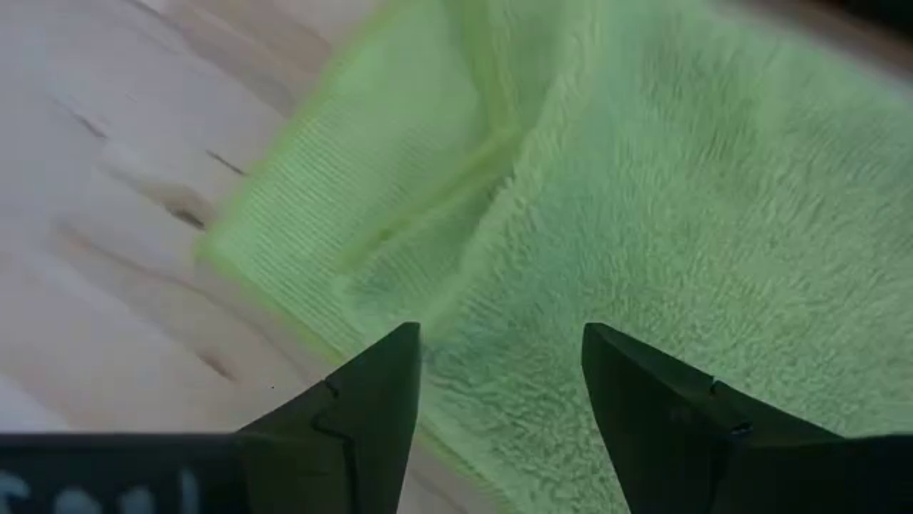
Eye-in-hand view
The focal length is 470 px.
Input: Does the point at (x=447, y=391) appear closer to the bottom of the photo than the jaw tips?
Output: yes
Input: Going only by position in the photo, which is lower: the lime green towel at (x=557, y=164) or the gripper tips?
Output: the gripper tips
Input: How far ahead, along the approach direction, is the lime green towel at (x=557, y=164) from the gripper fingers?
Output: 32mm
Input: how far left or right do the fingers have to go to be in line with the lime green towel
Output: 16mm right
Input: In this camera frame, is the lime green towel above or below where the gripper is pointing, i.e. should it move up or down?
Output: up
